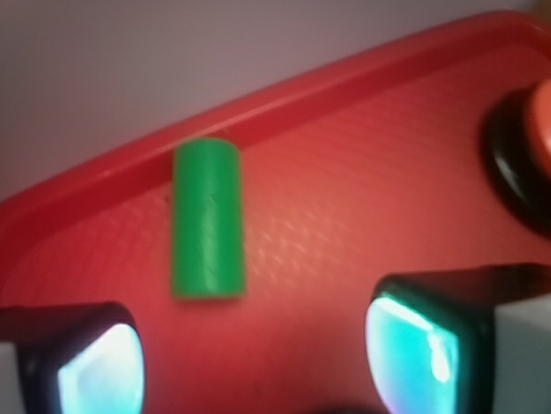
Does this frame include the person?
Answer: No
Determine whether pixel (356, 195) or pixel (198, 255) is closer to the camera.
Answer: Pixel (198, 255)
